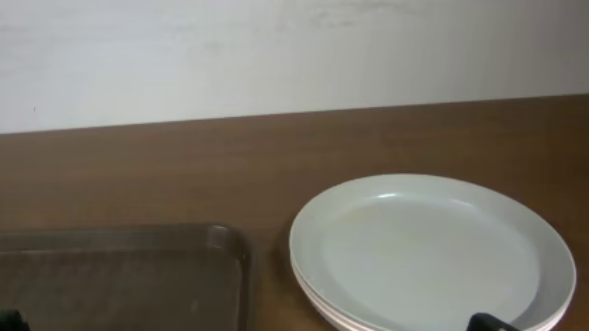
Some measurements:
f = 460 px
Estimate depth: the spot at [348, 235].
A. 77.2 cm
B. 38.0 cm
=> B. 38.0 cm
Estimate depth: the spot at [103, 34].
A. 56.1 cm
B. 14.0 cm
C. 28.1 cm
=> A. 56.1 cm
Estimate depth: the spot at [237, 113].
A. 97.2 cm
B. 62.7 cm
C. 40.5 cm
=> B. 62.7 cm
